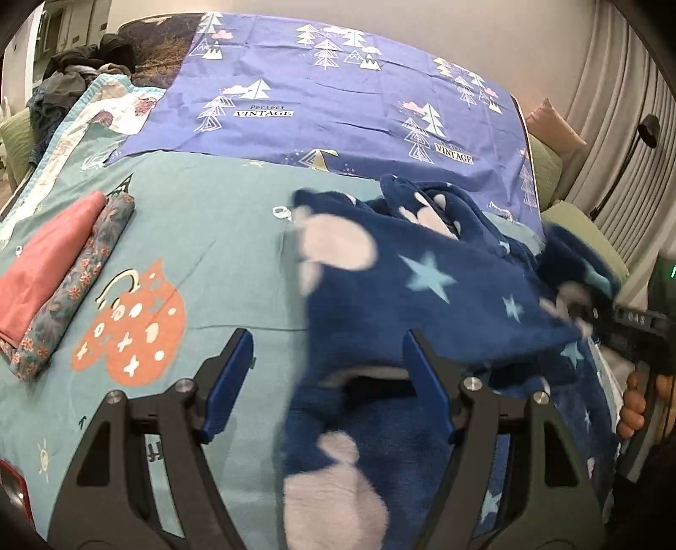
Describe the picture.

A gripper with two black and blue jaws reaches over a bed where a navy fleece item with stars and pale patches is being handled, while a hand on the right holds a black device.

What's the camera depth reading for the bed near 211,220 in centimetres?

About 25.9 centimeters.

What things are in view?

There is a bed with printed covers, a navy fleece item with stars, folded fabrics, a pile of dark clothes, cushions, grey curtains, a black lamp, gripper jaws and a hand holding a black device.

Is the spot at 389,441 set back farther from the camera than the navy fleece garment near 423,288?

no

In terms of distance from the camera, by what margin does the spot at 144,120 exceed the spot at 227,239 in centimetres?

Something like 30.9 centimeters.

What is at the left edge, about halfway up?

It is a folded pink cloth lying beside a folded grey floral-print one.

